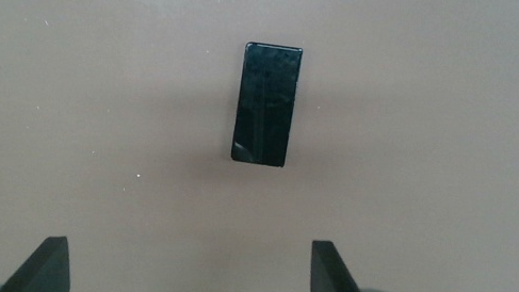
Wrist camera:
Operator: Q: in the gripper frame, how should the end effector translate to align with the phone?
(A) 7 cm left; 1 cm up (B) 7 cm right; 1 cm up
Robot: B
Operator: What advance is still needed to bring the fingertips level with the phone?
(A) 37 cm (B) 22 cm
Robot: A
